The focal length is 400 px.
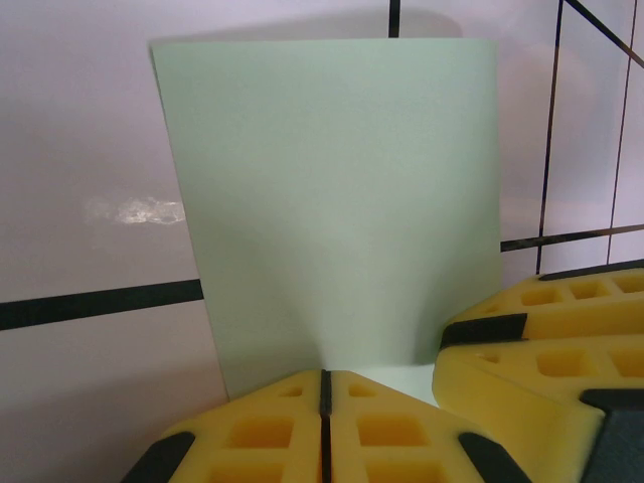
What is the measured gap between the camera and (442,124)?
111mm

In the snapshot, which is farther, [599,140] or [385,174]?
[599,140]

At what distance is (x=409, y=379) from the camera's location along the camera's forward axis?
0.116 meters

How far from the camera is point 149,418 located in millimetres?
71

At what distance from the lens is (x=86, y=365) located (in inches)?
2.49

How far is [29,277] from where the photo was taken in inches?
2.25

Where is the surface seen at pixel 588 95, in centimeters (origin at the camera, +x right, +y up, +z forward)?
(12.7, 7.1, 18.7)

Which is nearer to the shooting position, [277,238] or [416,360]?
[277,238]

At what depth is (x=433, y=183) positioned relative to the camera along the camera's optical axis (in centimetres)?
11.1

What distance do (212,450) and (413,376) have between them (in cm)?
7.3

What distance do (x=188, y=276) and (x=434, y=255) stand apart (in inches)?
2.79

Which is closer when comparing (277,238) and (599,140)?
(277,238)

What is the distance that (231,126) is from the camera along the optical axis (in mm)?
75

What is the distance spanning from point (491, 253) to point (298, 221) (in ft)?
0.252

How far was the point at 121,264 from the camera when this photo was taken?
0.213ft

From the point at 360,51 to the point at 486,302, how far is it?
0.079 metres

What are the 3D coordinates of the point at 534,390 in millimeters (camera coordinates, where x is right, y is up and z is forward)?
(42, -29, 78)
